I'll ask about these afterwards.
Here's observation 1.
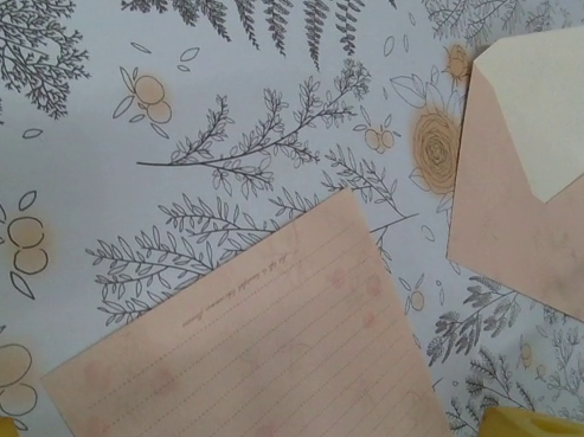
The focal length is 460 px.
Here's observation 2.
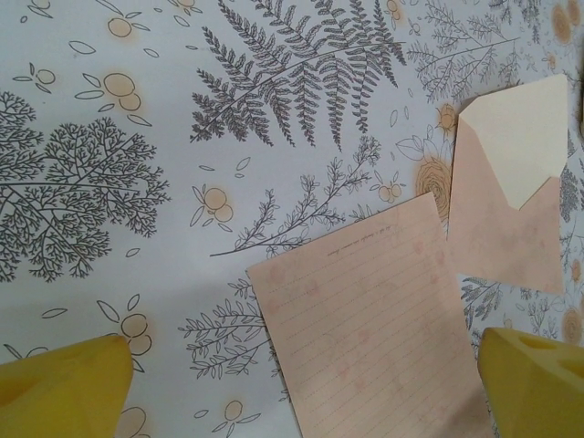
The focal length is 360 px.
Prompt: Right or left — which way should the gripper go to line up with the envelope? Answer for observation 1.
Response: right

